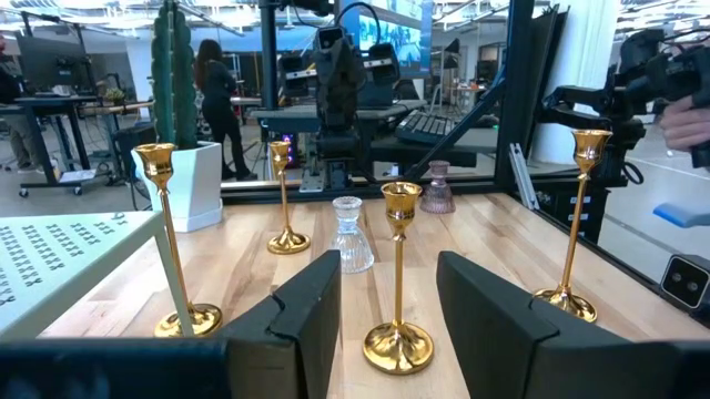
If the short gold candlestick at (156, 170) and the mid-table gold candlestick at (290, 243) were swept rightward together in the camera's view, which of the mid-table gold candlestick at (290, 243) or the short gold candlestick at (156, 170) would be at the back, liable to be bumped from behind?
1: the mid-table gold candlestick
2: the short gold candlestick

2

If the gripper moves left in the camera's view, relative to the short gold candlestick at (156, 170) is it heading away from it or toward it?
1: toward it
2: away from it

1

Which side of the mid-table gold candlestick at (290, 243) is its near side to the gripper, right or left, as the camera sees it?
1: left
2: right

2

First claim: the mid-table gold candlestick at (290, 243) is nearer the camera than the short gold candlestick at (156, 170). Second claim: the short gold candlestick at (156, 170) is nearer the camera than the mid-table gold candlestick at (290, 243). Which is false, the first claim or the second claim?
1: the second claim
2: the first claim

2

If the camera's far clipping plane were pulled steadily inward, which of the short gold candlestick at (156, 170) or the mid-table gold candlestick at (290, 243) would get clipped first?
1: the mid-table gold candlestick
2: the short gold candlestick

1

